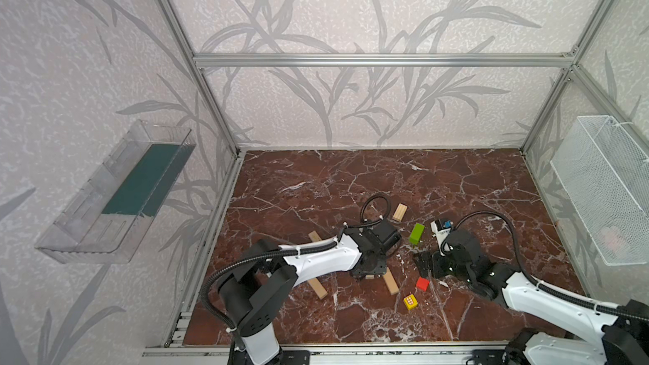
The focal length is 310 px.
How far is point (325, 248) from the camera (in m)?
0.566
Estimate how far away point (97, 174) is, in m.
0.648
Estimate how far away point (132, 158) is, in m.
0.743
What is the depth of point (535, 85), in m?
1.068
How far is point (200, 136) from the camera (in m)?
1.054
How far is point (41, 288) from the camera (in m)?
0.542
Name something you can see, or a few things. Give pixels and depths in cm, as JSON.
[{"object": "grooved wood block", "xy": [401, 209], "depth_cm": 104.2}, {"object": "green block", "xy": [416, 232], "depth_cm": 97.7}, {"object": "clear plastic bin", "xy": [103, 220], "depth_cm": 64.8}, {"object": "yellow dice cube", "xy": [410, 302], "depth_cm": 83.9}, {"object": "white wire basket", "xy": [615, 214], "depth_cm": 80.8}]
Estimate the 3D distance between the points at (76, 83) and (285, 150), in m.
0.703
